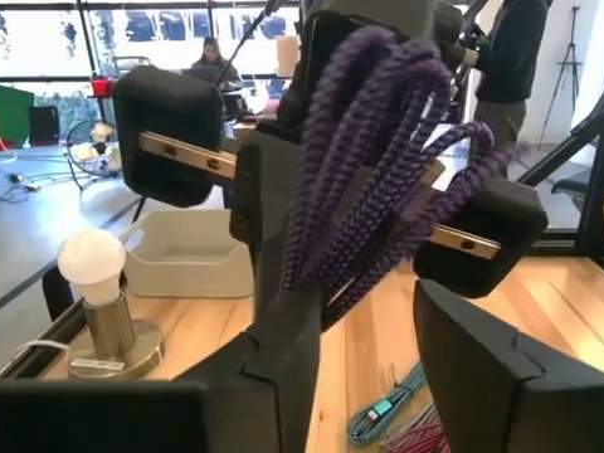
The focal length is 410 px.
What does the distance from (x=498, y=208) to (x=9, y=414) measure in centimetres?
16.5

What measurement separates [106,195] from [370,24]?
3.997 metres

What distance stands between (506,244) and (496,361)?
0.126 m

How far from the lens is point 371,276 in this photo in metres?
0.111

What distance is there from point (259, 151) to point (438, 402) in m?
0.111

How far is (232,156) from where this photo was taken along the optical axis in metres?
0.188

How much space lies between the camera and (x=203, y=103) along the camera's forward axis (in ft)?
0.575

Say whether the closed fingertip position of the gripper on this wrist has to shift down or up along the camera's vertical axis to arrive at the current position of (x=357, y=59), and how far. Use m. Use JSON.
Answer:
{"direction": "up", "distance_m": 0.061}

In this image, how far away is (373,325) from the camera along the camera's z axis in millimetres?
494

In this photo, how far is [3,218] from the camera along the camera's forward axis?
332.1cm

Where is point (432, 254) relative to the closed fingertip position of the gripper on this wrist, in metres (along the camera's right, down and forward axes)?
(0.047, -0.006, 0.090)

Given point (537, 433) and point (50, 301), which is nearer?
point (537, 433)

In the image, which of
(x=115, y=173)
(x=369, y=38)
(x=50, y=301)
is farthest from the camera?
(x=115, y=173)

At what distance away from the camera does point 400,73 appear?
0.093 meters

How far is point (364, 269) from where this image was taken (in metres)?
0.110

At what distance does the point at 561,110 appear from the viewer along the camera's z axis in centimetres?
440.0

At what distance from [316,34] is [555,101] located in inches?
206.49

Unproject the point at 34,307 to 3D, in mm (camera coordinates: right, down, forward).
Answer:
(-1339, 409, 2136)

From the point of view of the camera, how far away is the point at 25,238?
295.4cm

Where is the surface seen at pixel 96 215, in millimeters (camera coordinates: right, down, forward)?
(-1597, -83, 3297)

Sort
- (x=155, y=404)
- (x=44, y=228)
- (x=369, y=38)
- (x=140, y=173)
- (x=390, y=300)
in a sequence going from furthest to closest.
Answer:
1. (x=44, y=228)
2. (x=390, y=300)
3. (x=140, y=173)
4. (x=369, y=38)
5. (x=155, y=404)

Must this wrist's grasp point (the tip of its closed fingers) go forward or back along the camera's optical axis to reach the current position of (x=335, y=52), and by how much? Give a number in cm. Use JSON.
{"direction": "forward", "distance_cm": 4.6}

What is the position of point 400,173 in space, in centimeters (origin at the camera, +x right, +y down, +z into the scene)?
(2.4, -1.3, 9.9)

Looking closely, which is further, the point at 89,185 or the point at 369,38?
the point at 89,185

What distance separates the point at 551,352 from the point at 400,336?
428mm

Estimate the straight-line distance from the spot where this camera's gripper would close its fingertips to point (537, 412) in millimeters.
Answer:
59

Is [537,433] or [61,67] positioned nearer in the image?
[537,433]
